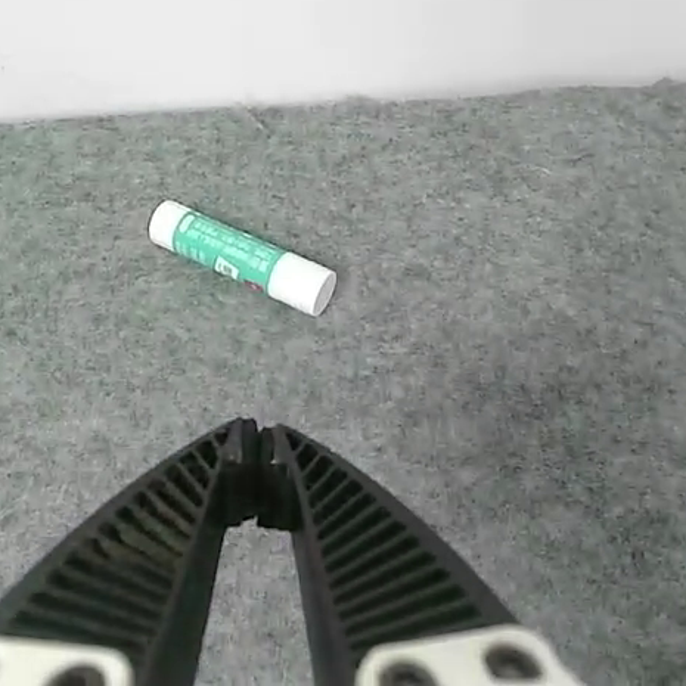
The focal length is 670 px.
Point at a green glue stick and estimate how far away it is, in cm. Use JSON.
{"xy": [244, 258], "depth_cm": 27.9}
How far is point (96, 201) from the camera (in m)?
0.322
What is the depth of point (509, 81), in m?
0.303
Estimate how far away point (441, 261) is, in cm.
27.9
